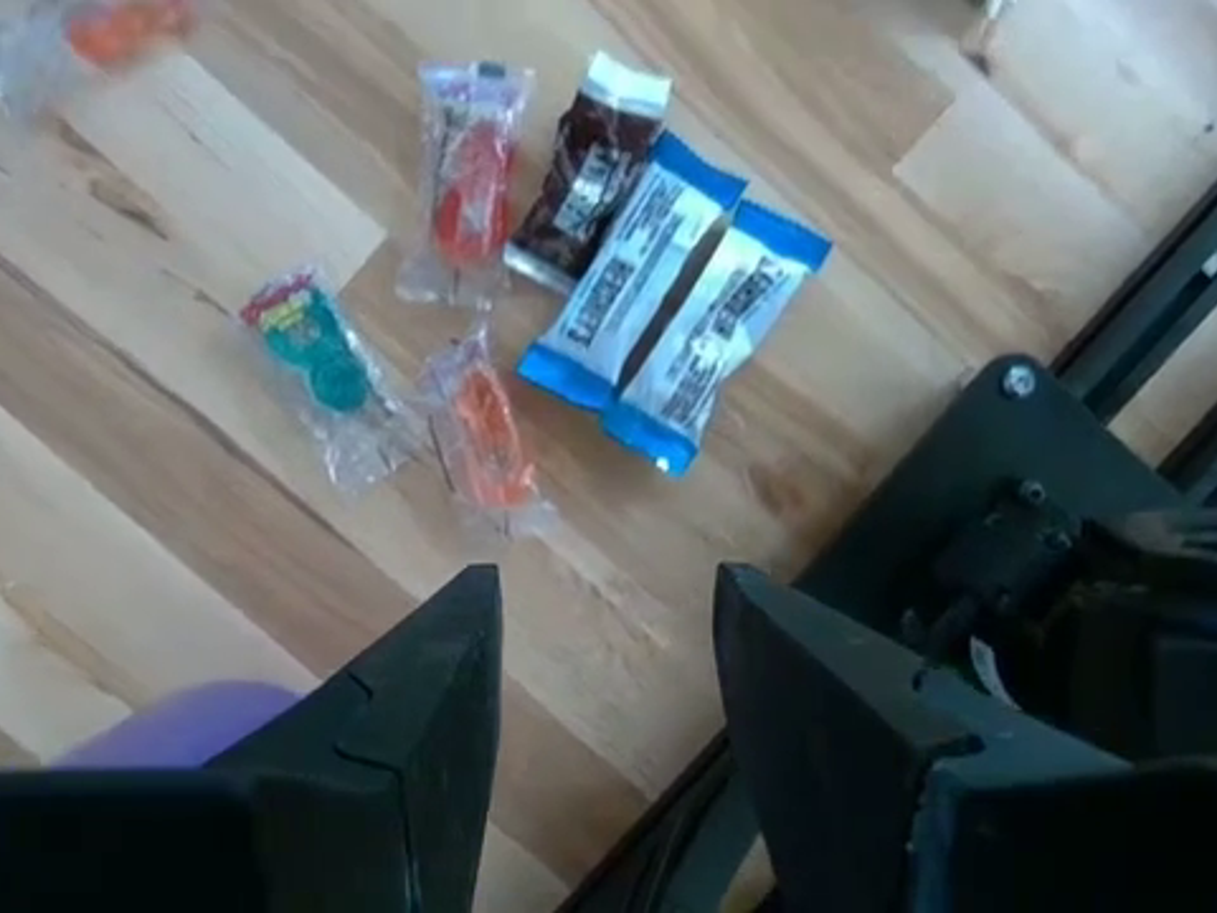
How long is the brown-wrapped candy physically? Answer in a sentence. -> In real life, the brown-wrapped candy is about 0.073 m long.
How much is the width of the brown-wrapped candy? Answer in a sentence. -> A grasp on the brown-wrapped candy requires a jaw opening of about 0.026 m.
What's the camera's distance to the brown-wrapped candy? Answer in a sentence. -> From the lens, the brown-wrapped candy is about 0.265 m away.
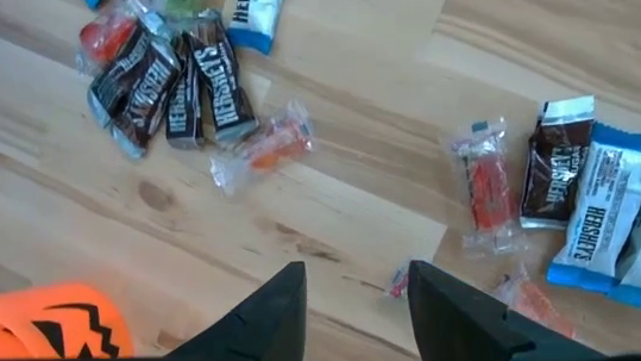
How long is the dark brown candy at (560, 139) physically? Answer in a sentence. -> In real life, the dark brown candy at (560, 139) is about 0.072 m long.
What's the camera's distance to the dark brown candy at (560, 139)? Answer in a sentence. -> From the lens, the dark brown candy at (560, 139) is about 0.213 m away.
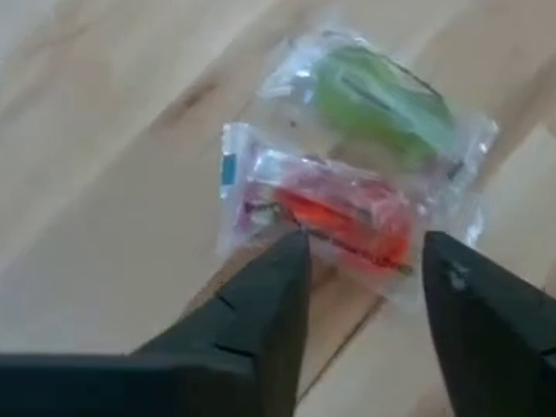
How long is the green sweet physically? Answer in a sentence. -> In real life, the green sweet is about 0.049 m long.
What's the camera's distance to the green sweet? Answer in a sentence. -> From the lens, the green sweet is about 0.157 m away.
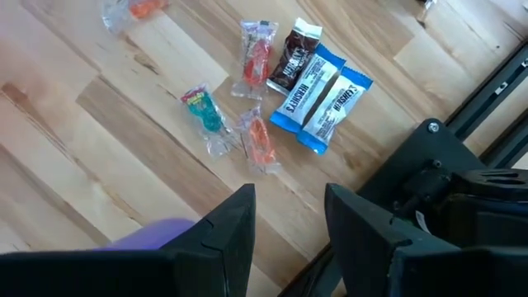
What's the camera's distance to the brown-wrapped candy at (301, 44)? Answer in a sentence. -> From the lens, the brown-wrapped candy at (301, 44) is about 0.267 m away.
